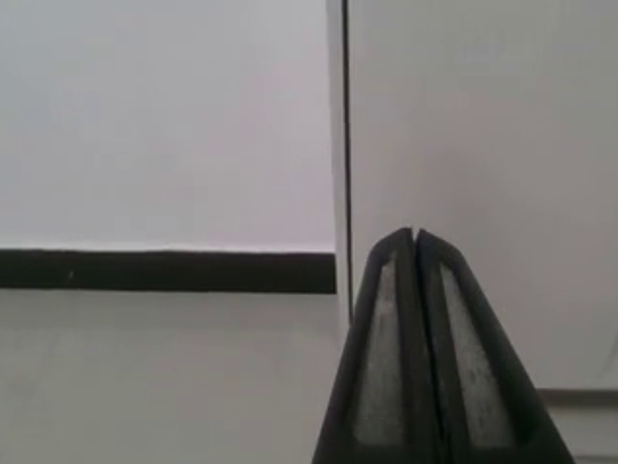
the spot at [229, 461] depth estimate:
0.706 meters
the spot at [404, 2] → the spot at [427, 192] length:
0.133 meters
the spot at [505, 137] camera distance:
0.420 meters
